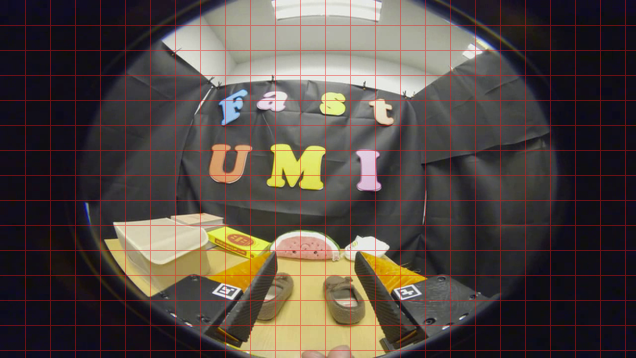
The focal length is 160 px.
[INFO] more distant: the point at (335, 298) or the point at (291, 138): point at (291, 138)
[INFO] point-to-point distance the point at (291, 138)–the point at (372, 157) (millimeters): 555
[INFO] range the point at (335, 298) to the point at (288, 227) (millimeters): 704
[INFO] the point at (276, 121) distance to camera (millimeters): 1033
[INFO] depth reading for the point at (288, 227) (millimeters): 931
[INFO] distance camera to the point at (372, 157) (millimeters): 1013
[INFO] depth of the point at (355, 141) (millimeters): 1040
